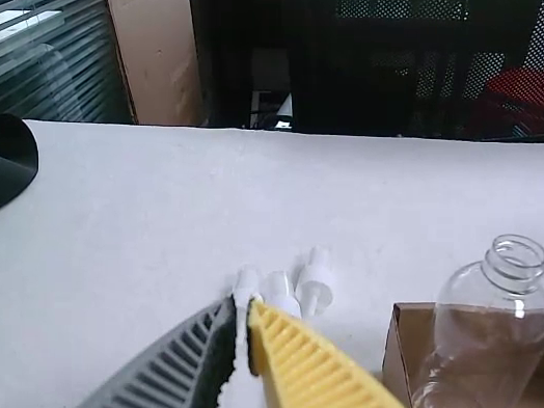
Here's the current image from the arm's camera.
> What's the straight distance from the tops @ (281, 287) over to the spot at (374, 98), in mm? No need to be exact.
518 mm.
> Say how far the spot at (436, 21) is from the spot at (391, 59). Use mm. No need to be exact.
77 mm.
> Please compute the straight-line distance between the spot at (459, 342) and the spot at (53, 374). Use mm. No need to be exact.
225 mm.
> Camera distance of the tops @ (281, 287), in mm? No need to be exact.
296 mm.
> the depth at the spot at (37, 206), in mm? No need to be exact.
417 mm.
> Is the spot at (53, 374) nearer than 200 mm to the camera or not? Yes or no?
No.
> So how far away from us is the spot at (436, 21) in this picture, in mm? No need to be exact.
644 mm.
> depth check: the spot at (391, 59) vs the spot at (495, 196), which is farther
The spot at (391, 59).
